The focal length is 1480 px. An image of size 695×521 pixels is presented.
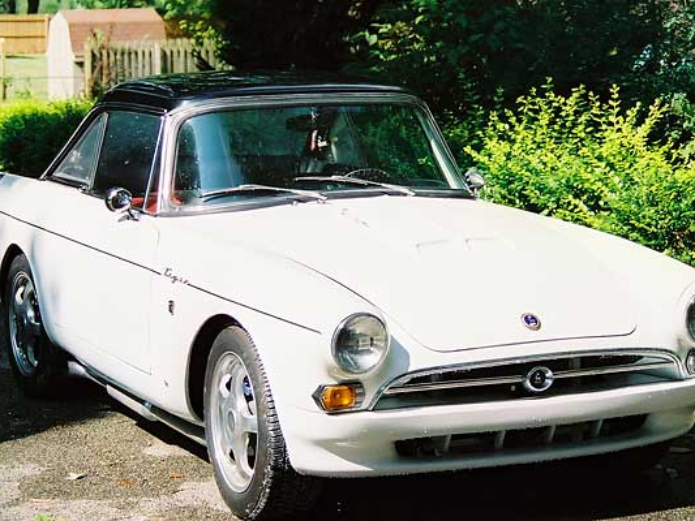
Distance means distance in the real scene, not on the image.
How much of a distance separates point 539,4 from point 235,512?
964 centimetres

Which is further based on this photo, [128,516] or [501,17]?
[501,17]

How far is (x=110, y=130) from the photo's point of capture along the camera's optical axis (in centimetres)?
750

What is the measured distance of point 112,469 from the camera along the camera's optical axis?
21.3ft

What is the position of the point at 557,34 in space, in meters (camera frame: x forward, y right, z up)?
(13.68, 1.95, 2.10)

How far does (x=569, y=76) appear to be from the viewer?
1365 centimetres

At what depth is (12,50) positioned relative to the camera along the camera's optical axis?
58859mm

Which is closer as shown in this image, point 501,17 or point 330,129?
point 330,129

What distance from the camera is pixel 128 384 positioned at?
6588mm

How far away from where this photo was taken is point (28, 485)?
6258 mm

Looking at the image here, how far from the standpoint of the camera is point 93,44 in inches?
1080

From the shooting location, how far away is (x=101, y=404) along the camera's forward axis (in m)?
7.77

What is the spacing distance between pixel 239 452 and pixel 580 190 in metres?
4.94

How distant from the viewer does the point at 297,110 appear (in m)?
6.92

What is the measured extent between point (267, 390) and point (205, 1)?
20.0 meters

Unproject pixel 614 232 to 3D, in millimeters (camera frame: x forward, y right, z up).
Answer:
(9506, 1723, 181)

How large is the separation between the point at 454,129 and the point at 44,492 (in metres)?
7.27

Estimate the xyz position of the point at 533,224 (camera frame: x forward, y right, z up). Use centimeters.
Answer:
(658, 83, 16)

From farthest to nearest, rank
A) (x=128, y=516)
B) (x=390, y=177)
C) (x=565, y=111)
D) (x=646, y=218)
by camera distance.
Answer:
(x=565, y=111) > (x=646, y=218) > (x=390, y=177) > (x=128, y=516)

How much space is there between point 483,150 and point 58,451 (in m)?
5.69

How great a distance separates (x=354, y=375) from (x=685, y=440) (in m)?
2.40

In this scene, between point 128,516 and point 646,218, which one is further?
point 646,218

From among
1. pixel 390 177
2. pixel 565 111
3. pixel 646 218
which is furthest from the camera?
pixel 565 111
